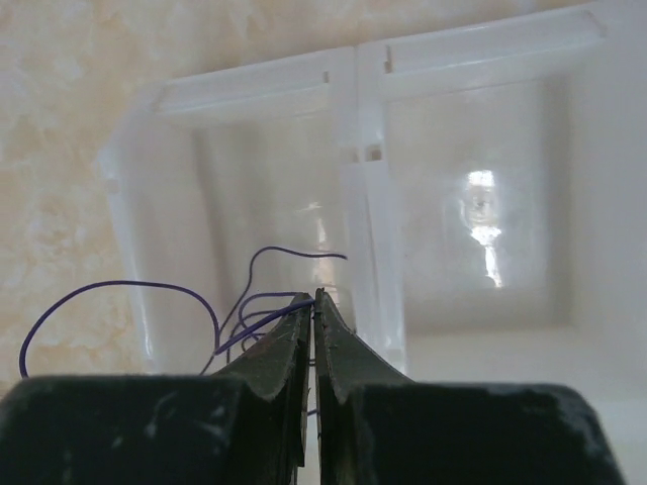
Of point (x=451, y=75) and point (x=21, y=41), the camera is farther from point (x=21, y=41).
Depth comparison of point (x=455, y=172) and point (x=644, y=338): the farther is point (x=455, y=172).
The distance from the camera to point (x=492, y=92) is 21.9 centimeters.
Judging by eye, point (x=78, y=160) is 26.7 centimeters from the camera.
The scene depth at point (x=566, y=78) is 20.4 centimeters.
The estimated distance from point (x=78, y=160) to point (x=451, y=75) is 24.3 centimeters.
